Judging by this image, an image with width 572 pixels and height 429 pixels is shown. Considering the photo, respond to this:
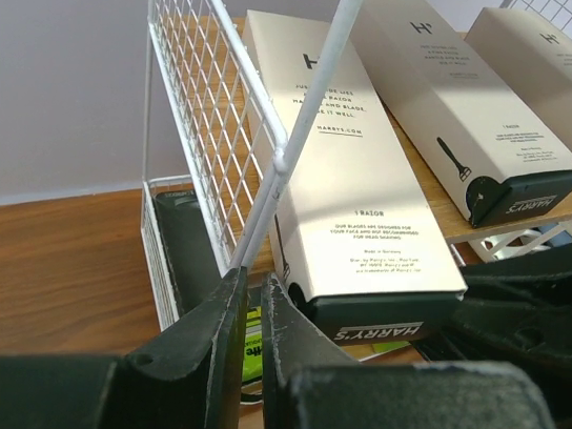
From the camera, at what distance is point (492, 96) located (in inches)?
8.66

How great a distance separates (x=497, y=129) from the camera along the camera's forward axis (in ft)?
0.66

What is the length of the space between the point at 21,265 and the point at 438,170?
0.37 m

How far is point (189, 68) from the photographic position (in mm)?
209

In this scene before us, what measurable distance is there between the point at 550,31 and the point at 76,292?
0.45 metres

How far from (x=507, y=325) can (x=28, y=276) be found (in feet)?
1.28

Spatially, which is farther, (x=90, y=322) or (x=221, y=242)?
(x=90, y=322)

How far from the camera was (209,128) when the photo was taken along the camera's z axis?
16.9 centimetres

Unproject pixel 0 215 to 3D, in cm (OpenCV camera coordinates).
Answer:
(-28.5, 0.1, 39.9)

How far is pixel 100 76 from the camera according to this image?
0.36 m

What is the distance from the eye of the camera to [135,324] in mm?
375

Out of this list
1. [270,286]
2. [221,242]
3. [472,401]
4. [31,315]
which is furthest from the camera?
[31,315]

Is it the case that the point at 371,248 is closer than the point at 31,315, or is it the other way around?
the point at 371,248

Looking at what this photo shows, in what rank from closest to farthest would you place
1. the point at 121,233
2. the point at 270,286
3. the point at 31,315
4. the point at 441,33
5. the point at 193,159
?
the point at 270,286 < the point at 193,159 < the point at 441,33 < the point at 31,315 < the point at 121,233

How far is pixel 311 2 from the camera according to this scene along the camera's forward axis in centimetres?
40.1

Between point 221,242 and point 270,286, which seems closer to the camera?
point 270,286

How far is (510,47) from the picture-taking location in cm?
29.4

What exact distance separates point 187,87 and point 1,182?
0.971 feet

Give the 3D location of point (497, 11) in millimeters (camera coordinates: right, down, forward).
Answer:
(159, -153, 307)

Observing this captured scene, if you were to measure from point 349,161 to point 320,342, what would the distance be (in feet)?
0.29

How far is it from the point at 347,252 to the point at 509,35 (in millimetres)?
258

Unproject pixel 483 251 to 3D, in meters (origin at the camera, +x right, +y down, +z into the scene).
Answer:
(0.255, 0.048, 0.534)

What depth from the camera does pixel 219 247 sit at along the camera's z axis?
0.562 feet
